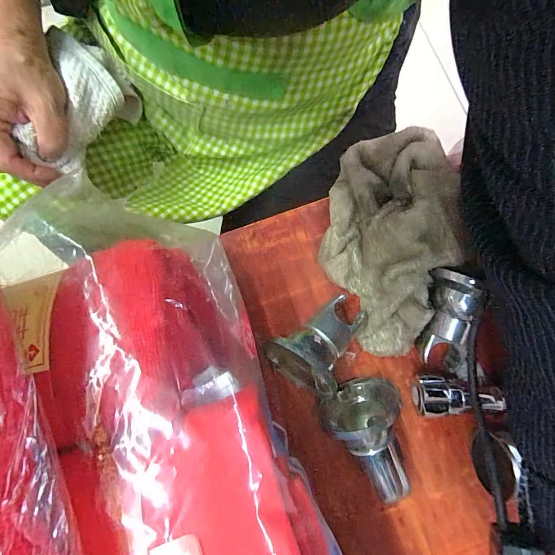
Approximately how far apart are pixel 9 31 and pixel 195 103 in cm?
15.3

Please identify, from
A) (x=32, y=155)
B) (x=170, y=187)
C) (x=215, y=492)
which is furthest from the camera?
(x=170, y=187)

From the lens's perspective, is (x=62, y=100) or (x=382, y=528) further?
(x=62, y=100)

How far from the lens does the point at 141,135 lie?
0.38m

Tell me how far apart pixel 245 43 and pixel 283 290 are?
0.20 m

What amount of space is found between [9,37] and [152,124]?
133 millimetres

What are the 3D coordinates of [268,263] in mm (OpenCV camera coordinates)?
(-8, -13, 306)

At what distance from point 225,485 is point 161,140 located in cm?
37.2

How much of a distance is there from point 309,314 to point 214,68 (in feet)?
0.74

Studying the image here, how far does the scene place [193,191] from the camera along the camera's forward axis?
42.0cm

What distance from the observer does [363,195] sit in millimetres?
292

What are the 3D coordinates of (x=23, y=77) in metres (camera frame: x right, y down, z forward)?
(-0.206, -0.162, 0.274)

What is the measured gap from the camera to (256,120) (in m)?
0.35

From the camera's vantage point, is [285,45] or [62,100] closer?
[285,45]

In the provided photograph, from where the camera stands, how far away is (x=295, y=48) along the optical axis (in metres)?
0.27

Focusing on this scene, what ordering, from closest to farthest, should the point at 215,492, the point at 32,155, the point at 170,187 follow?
the point at 215,492 < the point at 32,155 < the point at 170,187

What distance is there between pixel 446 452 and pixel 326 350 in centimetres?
13.3

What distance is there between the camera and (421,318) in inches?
10.09

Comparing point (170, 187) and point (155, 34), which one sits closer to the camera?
point (155, 34)

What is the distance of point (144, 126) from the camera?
0.38m

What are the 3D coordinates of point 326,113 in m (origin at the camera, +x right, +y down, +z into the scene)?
(0.052, -0.175, 0.360)

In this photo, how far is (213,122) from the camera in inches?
13.96

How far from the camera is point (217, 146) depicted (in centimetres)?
39.6
